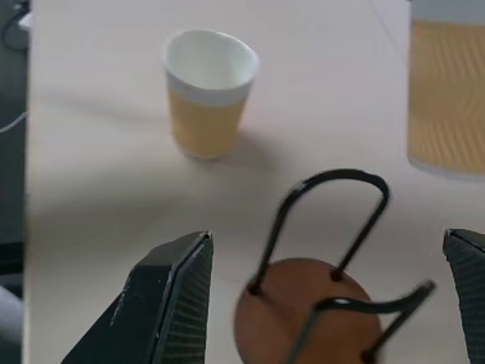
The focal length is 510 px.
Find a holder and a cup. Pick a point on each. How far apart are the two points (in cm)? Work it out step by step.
Holder: pixel (342, 349), depth ≈ 35.1 cm
Cup: pixel (211, 68), depth ≈ 41.4 cm
Difference in the image plane ≈ 23.1 cm
Depth difference = 41.4 − 35.1 = 6.3 cm
Straight-line distance = √(difference in the image plane² + depth difference²) = √(23.1² + 6.3²) = 23.9 cm
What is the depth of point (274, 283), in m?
0.372
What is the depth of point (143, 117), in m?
0.456
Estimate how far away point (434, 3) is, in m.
0.216
